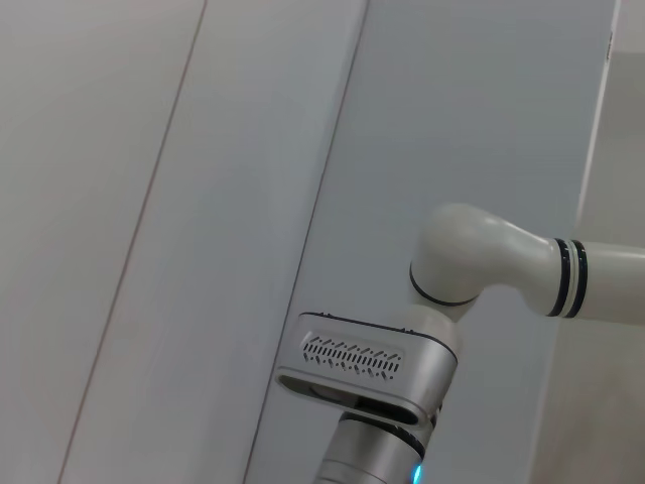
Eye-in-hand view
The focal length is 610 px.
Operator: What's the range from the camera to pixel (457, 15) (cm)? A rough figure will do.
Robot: 94
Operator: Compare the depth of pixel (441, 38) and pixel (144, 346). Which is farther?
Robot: pixel (441, 38)
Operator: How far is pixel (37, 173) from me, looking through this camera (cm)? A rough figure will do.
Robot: 48
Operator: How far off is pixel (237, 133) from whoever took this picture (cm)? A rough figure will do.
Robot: 71
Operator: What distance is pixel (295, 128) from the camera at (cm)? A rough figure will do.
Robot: 84
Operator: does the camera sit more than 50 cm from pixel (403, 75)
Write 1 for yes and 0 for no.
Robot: 1
